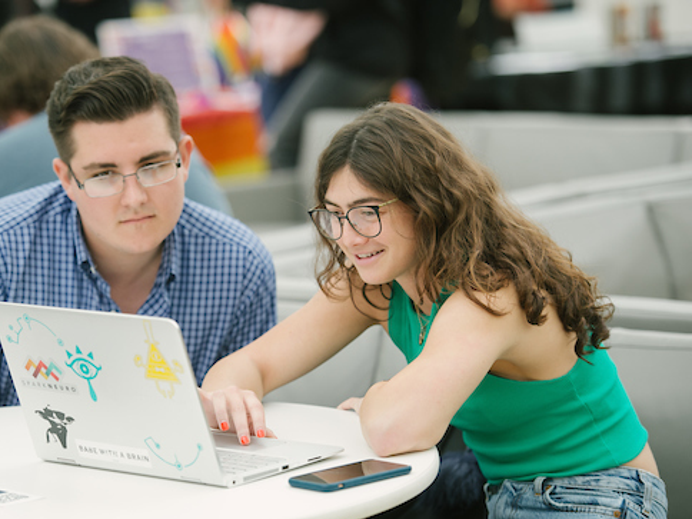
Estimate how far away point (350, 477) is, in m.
2.328
